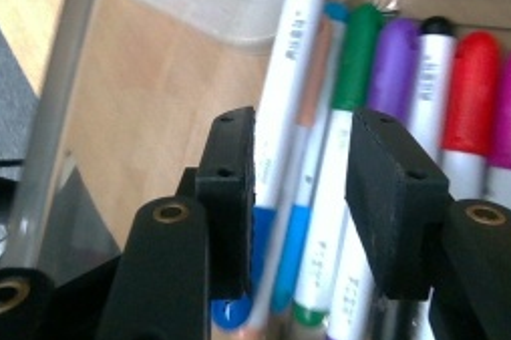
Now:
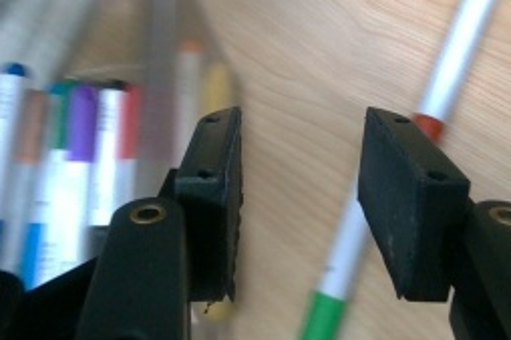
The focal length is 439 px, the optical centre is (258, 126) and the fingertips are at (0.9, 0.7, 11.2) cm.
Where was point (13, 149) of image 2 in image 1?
[297, 107]
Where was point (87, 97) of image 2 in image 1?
[407, 44]
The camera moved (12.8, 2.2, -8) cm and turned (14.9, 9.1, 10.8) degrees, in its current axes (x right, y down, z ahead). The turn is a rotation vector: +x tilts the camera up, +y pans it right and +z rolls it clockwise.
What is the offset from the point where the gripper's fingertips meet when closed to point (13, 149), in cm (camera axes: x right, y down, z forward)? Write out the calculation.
Match in image 1: (297, 107)
Lens distortion: small
With the camera's turn undone = (297, 107) rotated by (-14.9, -9.1, -10.8) degrees = (234, 222)
Parallax in x = 234 - 13 = 221 px
Pixels from centre = 234 - 258 = -24 px
Depth = (focal length × move right - pixels from centre × move ahead) / parallax = (439 × 12.8 - (-24) × (-8)) / 221 = (5619.2 - 192) / 221 = 5427.2 / 221 = 24.6 cm
Right of the camera ≈ -13.9 cm
Down from the camera ≈ 1.3 cm
From the fingertips = (right, down, depth) - fingertips = (-13.9, 1.3, 24.6) - (0.9, 0.7, 11.2) = (-14.8, 0.6, 13.4) cm
Between the fingers? no
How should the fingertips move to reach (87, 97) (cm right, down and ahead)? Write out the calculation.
Match in image 1: (407, 44)
Lens distortion: small
With the camera's turn undone = (407, 44) rotated by (-14.9, -9.1, -10.8) degrees = (324, 141)
Parallax in x = 324 - 87 = 237 px
Pixels from centre = 324 - 258 = 66 px
Depth = (focal length × move right - pixels from centre × move ahead) / parallax = (439 × 12.8 - 66 × (-8)) / 237 = (5619.2 - (-528)) / 237 = 6147.2 / 237 = 25.9 cm
Right of the camera = (x - centre x) × depth / focal length = (87 - 258) × 25.9 / 439 = -10.1 cm
Down from the camera = (y - centre y) × depth / focal length = (97 - 126) × 25.9 / 439 = -1.7 cm
From the fingertips = (right, down, depth) - fingertips = (-10.1, -1.7, 25.9) - (0.9, 0.7, 11.2) = (-11.0, -2.4, 14.7) cm
Between the fingers? no
